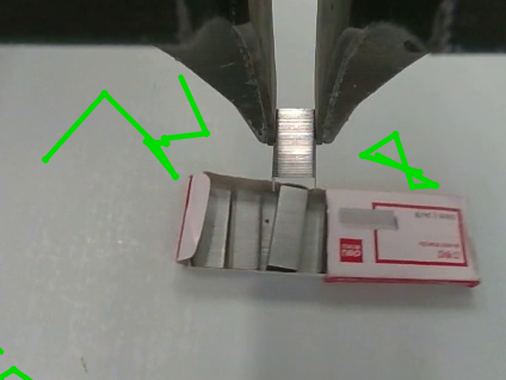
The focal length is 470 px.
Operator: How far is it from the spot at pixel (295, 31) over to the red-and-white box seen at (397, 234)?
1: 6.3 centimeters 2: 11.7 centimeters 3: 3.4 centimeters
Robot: 2
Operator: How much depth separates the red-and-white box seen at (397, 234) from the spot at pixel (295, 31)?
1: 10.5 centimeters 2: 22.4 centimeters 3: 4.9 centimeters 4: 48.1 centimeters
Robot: 3
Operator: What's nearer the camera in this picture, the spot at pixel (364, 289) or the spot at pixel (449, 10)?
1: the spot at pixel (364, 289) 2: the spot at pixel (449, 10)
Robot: 2
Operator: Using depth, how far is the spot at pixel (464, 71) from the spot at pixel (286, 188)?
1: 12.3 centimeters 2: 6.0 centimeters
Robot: 1
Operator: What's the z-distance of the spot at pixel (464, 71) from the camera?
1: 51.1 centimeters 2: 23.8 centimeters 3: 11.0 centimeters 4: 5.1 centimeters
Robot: 2
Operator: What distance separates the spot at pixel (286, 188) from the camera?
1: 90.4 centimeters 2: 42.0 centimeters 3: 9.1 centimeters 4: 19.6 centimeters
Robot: 4
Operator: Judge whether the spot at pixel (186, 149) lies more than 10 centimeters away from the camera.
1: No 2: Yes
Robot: 2
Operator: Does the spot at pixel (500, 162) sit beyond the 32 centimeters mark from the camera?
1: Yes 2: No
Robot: 2
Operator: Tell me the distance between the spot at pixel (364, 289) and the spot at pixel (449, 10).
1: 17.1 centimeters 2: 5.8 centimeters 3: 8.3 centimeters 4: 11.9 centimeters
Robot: 1
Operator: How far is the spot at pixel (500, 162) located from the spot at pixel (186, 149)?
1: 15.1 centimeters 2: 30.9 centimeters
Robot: 1
